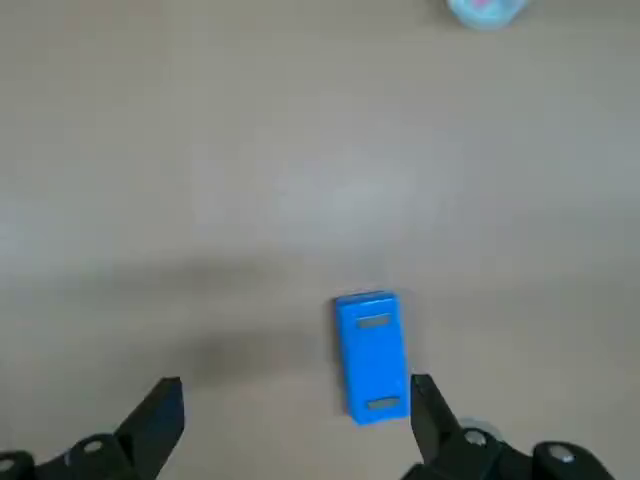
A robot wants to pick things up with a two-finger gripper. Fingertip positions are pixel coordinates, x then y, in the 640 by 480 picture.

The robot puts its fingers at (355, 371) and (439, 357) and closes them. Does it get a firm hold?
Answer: No

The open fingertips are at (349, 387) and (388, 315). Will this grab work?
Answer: No

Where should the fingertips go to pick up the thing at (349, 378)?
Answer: [[328, 357], [408, 346]]

